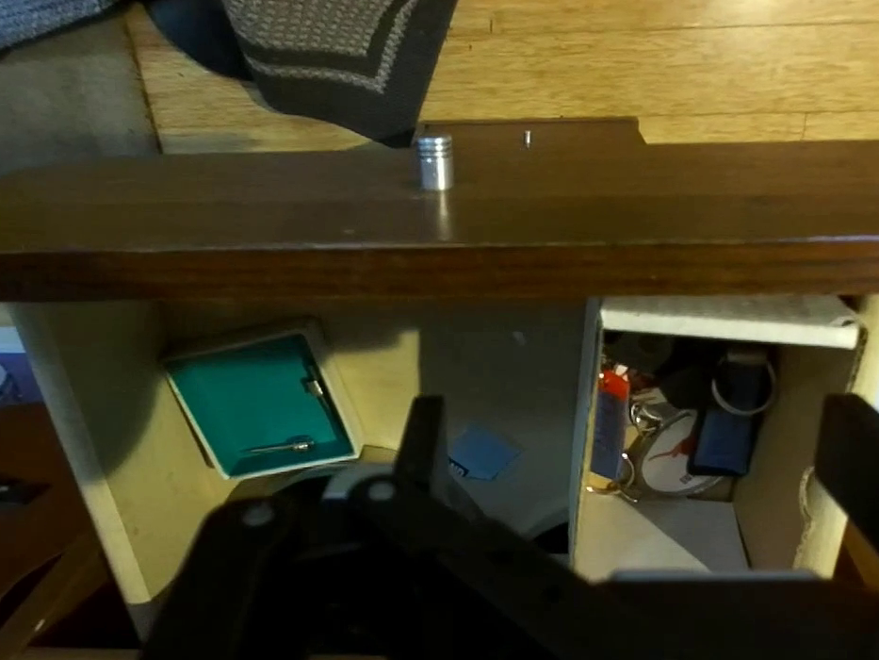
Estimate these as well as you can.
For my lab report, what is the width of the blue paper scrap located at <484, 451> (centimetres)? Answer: 2.9
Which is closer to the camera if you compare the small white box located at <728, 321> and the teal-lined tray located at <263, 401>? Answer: small white box
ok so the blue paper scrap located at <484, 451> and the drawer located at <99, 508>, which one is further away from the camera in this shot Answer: blue paper scrap
